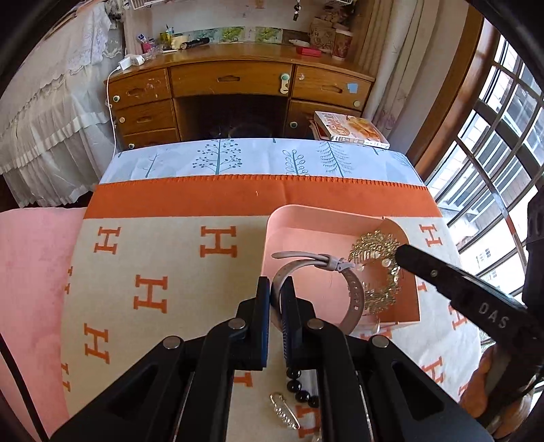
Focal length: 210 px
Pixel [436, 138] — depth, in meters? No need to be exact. 0.55 meters.
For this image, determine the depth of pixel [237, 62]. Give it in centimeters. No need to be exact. 60 centimeters.
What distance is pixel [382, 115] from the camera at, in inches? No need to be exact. 30 inches.
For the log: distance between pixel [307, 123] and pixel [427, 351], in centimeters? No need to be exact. 93 centimeters.
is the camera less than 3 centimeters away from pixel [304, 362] No.
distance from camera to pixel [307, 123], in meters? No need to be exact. 0.85 meters.
